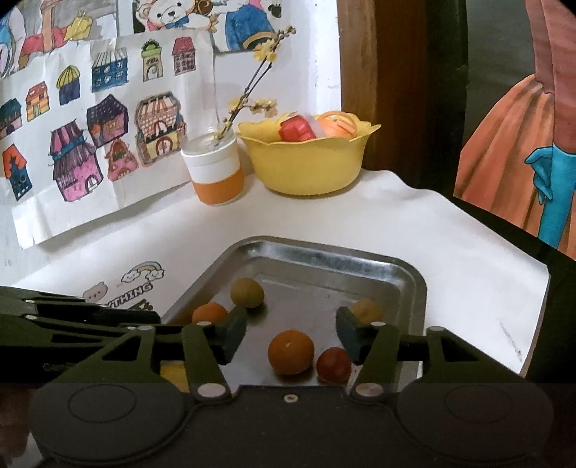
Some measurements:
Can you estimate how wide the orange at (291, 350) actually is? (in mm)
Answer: 32mm
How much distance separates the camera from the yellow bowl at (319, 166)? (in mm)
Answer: 341mm
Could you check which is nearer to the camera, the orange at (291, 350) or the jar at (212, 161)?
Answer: the orange
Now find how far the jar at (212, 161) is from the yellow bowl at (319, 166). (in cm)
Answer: 14.4cm
